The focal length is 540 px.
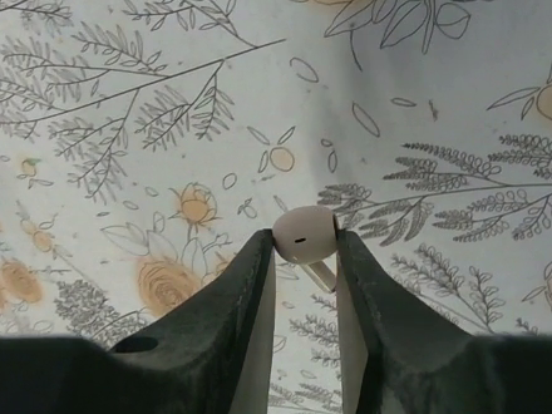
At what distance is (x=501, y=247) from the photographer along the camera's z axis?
168 mm

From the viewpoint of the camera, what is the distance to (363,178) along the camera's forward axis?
6.99 inches

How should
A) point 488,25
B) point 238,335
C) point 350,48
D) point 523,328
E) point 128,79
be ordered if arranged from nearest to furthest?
point 238,335
point 488,25
point 350,48
point 523,328
point 128,79

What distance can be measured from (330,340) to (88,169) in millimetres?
125

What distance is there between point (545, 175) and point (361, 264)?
0.071m

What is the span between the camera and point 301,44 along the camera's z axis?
0.539ft

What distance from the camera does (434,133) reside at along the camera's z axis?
0.159 meters

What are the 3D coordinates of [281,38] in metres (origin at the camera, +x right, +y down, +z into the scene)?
(0.002, -0.053, 0.167)

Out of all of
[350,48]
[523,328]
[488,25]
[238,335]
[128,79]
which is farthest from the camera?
[128,79]

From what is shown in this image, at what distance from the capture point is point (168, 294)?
0.829 ft

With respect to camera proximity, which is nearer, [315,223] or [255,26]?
[315,223]

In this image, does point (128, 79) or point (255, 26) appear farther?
point (128, 79)

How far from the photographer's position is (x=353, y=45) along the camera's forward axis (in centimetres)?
15.7

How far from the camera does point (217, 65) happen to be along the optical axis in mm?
182

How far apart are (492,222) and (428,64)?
5.3 cm

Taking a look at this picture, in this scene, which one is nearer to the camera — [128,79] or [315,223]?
[315,223]

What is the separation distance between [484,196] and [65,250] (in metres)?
0.200

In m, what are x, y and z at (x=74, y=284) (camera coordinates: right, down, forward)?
(-0.101, 0.039, 0.282)

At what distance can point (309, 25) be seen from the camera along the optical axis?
16.0 cm

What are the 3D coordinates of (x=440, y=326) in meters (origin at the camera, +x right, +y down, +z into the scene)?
(0.025, 0.018, 0.082)

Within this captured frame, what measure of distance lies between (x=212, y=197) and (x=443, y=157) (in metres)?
0.091

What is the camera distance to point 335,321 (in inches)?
8.46

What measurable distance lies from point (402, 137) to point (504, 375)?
13.8cm
